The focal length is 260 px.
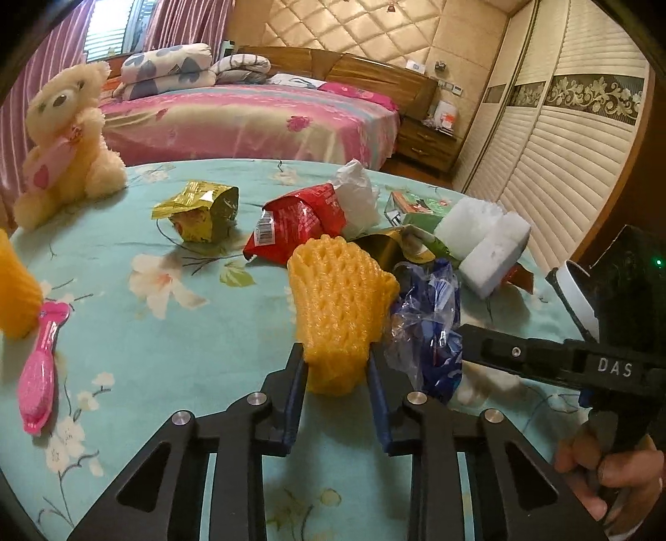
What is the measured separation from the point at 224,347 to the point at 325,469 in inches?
3.67

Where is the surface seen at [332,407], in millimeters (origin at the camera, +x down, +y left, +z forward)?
(68, 3, 139)

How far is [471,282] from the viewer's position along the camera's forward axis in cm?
22.7

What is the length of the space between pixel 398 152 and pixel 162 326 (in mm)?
2348

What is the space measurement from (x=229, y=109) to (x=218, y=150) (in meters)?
0.142

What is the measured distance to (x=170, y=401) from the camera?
0.378ft

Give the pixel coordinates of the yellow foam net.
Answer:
[339,308]

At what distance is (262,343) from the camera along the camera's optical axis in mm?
158

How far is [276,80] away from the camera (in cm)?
173.8

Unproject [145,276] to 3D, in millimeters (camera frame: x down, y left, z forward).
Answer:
(-9, 153, 167)

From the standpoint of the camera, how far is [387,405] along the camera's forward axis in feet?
0.258

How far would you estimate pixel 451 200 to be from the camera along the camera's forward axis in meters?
0.409

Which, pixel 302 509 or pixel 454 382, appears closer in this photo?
pixel 302 509

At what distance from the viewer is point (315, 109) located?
27.40 inches

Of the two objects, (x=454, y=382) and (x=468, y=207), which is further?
(x=468, y=207)

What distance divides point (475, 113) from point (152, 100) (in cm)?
253.2

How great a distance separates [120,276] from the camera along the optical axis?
160mm

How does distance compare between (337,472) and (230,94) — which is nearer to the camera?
(337,472)
